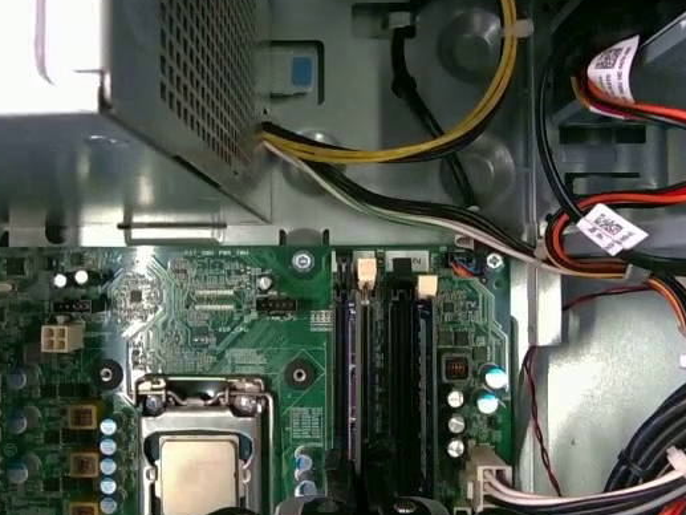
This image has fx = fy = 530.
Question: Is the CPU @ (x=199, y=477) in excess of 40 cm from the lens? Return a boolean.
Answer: False

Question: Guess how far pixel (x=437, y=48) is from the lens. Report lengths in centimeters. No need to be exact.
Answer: 21 cm.

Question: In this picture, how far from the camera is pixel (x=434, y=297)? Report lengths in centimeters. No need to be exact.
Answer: Around 20 cm.

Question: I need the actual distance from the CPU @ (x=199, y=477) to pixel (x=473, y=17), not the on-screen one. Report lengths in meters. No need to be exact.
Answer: ~0.21 m

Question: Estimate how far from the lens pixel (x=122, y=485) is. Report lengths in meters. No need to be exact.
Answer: It's roughly 0.19 m from the lens.

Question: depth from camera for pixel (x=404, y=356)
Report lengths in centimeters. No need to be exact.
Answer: Roughly 19 cm from the viewpoint.

